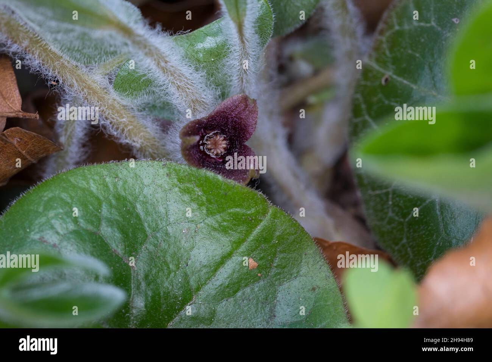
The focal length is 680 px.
**Determine the physical width of the dark purple flower.
(a) 0.013 m
(b) 0.027 m**
(a) 0.013 m

**Report the point-to-point distance between the dark purple flower at (x=221, y=138) and the brown leaf fragment at (x=343, y=250).
(a) 0.031 m
(b) 0.015 m**
(a) 0.031 m

